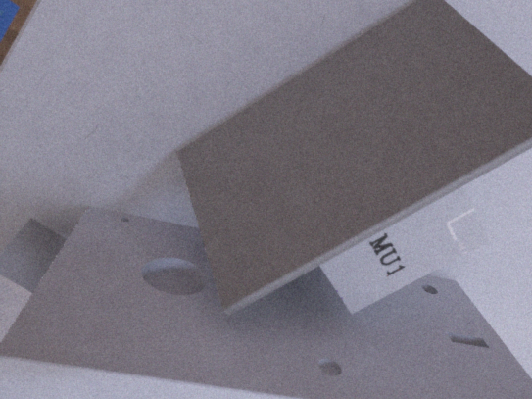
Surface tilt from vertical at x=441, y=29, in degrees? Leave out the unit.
27

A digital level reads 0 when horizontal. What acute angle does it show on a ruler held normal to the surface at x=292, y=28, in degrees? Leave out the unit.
90

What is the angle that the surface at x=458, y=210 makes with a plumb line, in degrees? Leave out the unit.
90

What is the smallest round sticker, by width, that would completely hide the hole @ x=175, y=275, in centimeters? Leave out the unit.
3

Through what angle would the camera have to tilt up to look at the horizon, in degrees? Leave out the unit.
67

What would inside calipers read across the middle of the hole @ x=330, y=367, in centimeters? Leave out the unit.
1

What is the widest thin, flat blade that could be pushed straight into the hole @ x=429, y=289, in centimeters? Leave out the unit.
1

